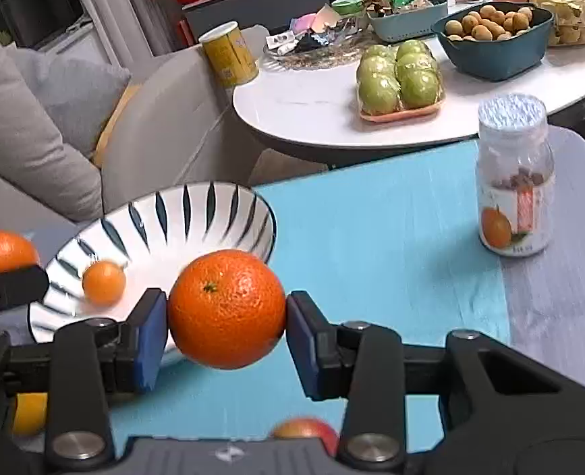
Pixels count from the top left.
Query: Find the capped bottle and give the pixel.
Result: (x=513, y=185)
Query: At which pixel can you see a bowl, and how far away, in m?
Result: (x=193, y=215), 0.383 m
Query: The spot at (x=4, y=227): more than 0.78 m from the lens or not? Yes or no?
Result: no
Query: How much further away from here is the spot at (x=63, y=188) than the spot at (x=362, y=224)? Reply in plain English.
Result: Close to 0.329 m.
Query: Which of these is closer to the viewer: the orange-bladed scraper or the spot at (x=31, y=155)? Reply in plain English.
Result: I can't spot any orange-bladed scraper.
